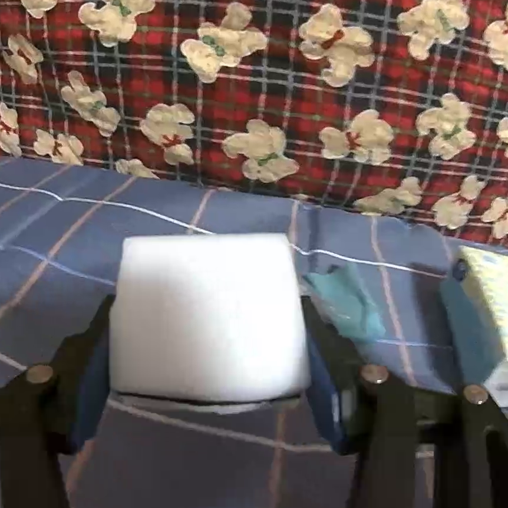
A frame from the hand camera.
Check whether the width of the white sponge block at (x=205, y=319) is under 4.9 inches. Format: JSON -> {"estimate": true}
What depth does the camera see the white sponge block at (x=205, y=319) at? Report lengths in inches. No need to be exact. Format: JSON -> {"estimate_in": 4}
